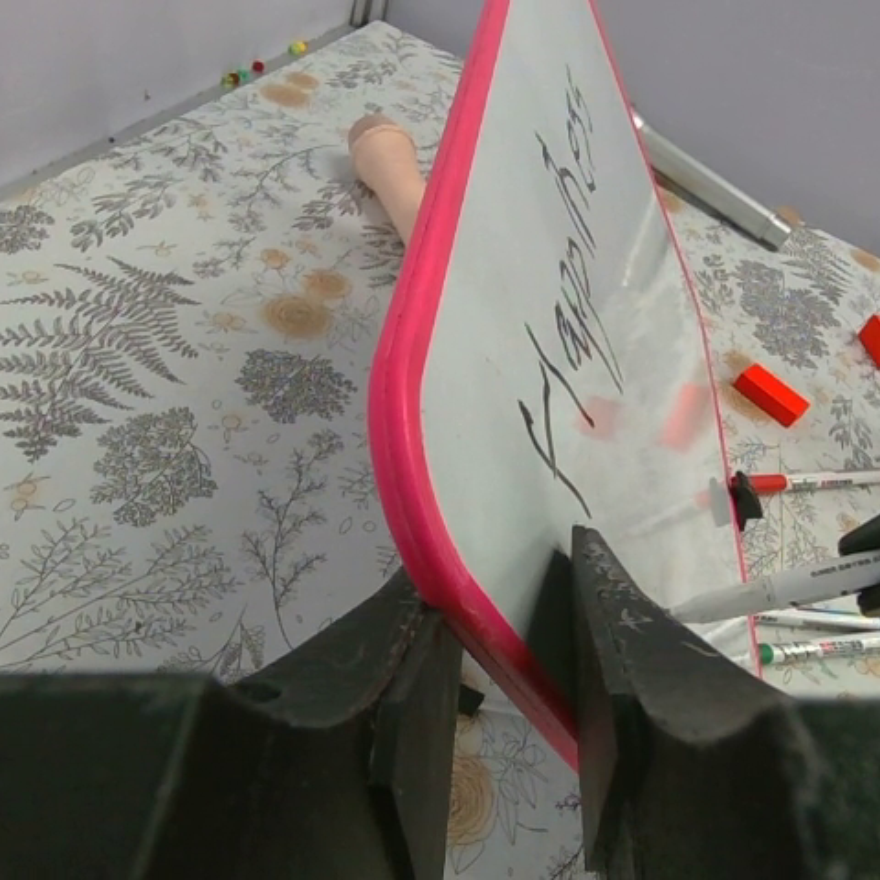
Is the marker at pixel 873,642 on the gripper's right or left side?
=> Right.
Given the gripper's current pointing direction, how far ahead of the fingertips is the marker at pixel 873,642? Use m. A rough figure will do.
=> The marker at pixel 873,642 is 0.11 m ahead.
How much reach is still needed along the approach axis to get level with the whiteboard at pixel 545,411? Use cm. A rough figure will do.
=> About 3 cm along the axis.
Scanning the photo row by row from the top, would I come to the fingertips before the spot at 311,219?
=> No.
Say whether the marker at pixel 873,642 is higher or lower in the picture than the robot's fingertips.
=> In the picture, the marker at pixel 873,642 appears lower than the robot's fingertips.
